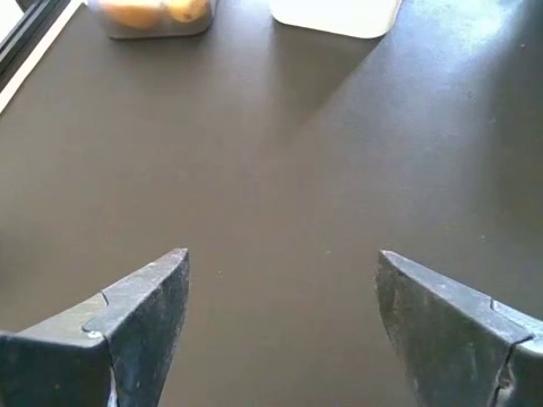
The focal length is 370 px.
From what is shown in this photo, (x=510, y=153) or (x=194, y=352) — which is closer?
(x=194, y=352)

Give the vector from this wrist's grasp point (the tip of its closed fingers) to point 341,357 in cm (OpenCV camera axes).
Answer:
(4.1, 7.5, 11.9)

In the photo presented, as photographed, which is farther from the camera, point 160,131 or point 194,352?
point 160,131

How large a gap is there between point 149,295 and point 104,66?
0.365 m

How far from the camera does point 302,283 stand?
252 millimetres

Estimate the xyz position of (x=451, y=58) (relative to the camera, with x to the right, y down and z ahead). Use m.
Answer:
(0.162, -0.131, 0.341)

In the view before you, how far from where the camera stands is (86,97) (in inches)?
13.70

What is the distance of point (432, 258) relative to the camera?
0.839ft

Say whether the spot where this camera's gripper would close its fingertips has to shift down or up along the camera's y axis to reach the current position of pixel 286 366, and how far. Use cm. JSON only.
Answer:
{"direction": "down", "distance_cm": 8.2}

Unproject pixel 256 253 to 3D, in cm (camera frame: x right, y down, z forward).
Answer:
(-1.1, 3.6, 26.4)

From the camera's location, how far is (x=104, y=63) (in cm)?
36.9

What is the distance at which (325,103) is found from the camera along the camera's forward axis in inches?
12.84

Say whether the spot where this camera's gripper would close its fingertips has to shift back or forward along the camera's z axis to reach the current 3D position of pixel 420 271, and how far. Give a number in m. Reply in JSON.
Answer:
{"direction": "back", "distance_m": 0.019}

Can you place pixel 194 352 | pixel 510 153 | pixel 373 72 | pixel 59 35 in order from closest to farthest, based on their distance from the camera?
pixel 194 352
pixel 510 153
pixel 373 72
pixel 59 35

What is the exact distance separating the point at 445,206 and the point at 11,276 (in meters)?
0.328

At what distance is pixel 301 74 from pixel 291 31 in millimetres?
61

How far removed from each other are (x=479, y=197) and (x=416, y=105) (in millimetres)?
93

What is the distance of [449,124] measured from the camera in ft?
1.008

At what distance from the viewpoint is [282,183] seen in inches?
11.41

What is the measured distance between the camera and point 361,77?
1.108 feet

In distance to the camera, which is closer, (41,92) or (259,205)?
(259,205)

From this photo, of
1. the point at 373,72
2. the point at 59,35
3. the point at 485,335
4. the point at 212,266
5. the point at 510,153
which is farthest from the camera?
the point at 59,35

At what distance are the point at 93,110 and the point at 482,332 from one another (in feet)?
1.189

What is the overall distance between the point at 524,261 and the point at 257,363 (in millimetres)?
188

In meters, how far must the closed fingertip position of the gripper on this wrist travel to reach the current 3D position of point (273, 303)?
0.144

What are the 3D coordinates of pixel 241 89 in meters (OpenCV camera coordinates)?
(-0.028, -0.106, 0.340)

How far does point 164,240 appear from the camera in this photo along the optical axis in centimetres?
27.2
